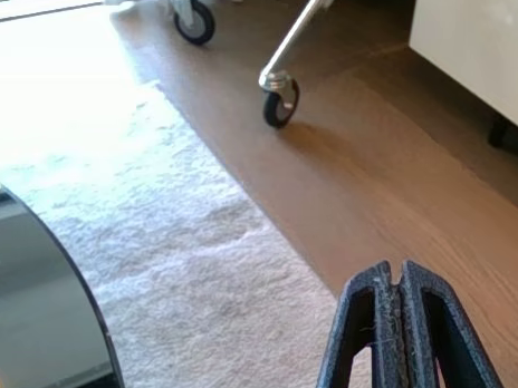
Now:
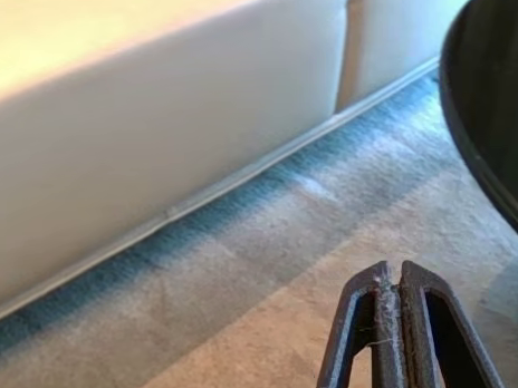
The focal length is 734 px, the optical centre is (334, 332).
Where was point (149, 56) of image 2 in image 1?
out of view
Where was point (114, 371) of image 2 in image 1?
out of view
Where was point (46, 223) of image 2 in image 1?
out of view
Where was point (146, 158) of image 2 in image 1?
out of view
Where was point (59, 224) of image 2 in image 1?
out of view
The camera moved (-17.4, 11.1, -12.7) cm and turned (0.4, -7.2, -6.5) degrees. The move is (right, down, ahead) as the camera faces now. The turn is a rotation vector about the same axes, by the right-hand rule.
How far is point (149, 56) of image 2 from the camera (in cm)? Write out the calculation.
Same point in image 1: out of view, so can't triangulate
Depth ≈ 85.4 cm
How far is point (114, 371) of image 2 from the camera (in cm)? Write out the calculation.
Same point in image 1: out of view, so can't triangulate
Depth ≈ 103.2 cm
